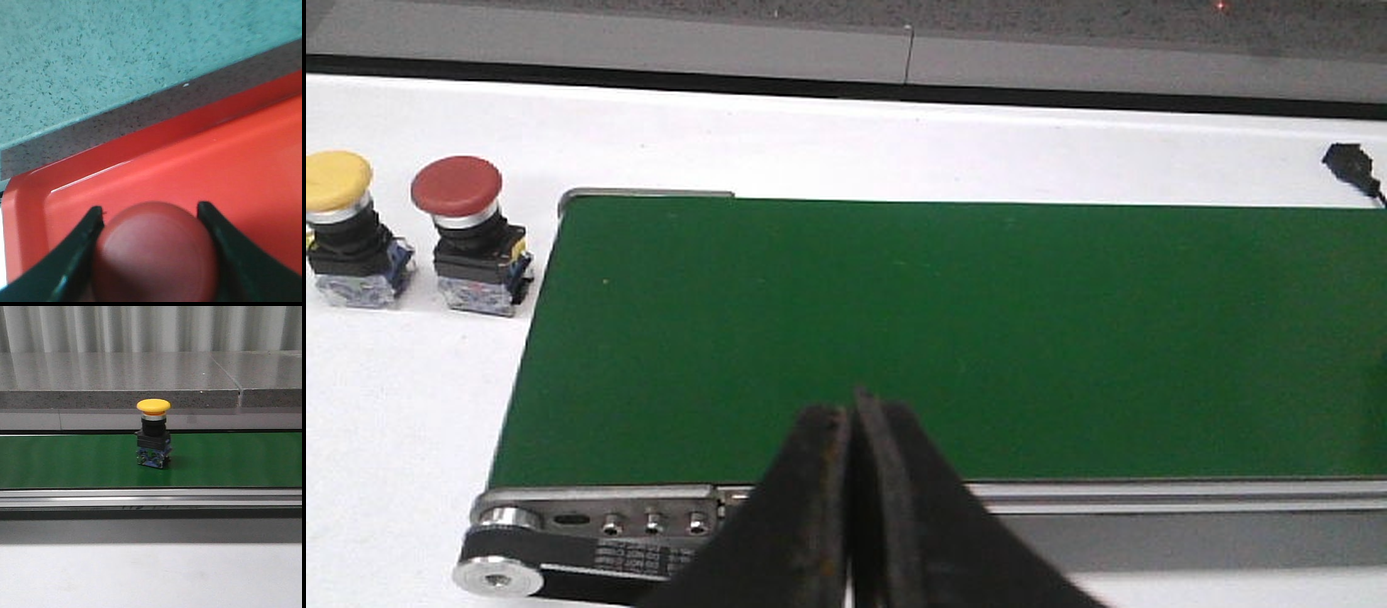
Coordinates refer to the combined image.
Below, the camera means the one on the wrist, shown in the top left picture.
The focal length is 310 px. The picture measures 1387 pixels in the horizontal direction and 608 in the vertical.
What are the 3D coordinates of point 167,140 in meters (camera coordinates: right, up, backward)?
(0.015, 0.009, -0.282)

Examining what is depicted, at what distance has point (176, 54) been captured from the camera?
221 millimetres

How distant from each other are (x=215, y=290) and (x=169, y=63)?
16.8cm

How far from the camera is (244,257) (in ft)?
0.25

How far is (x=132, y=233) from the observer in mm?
86

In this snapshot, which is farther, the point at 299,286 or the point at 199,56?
the point at 199,56

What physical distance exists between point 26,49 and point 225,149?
189 millimetres

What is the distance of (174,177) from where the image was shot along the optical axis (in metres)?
0.28

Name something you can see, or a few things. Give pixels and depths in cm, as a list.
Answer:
- red tray (275, 163): 26.6 cm
- red button (156, 252): 8.3 cm

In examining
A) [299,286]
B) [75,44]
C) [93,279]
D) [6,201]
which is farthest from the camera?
[6,201]

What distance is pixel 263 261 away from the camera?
7.5cm

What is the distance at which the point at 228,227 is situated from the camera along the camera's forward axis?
93mm

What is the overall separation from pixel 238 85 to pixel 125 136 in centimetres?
9.8

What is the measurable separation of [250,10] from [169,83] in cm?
8.4

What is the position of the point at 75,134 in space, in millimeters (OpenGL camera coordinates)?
(-55, 12, -226)

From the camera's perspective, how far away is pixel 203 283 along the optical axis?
0.259 ft

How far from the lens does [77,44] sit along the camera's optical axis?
244 mm

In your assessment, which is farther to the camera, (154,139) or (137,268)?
(154,139)
